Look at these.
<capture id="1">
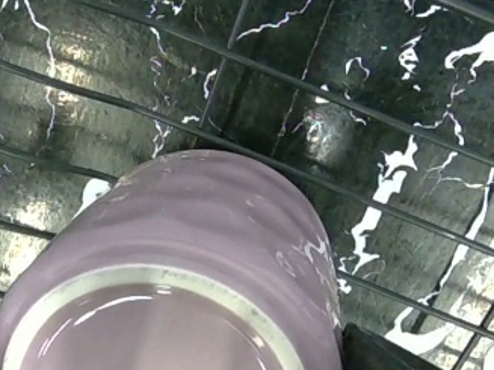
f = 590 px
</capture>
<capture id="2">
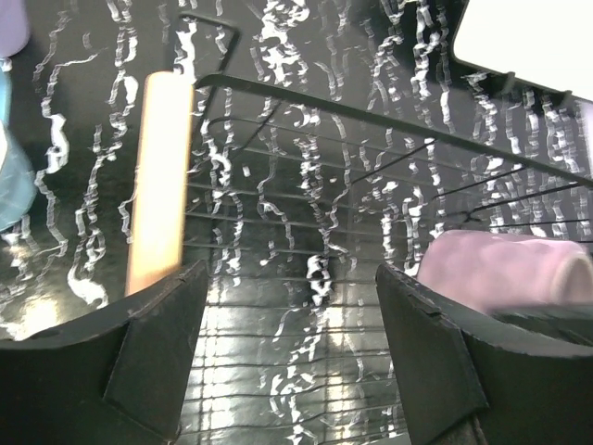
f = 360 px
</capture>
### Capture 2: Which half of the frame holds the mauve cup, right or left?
right

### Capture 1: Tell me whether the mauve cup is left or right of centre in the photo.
left

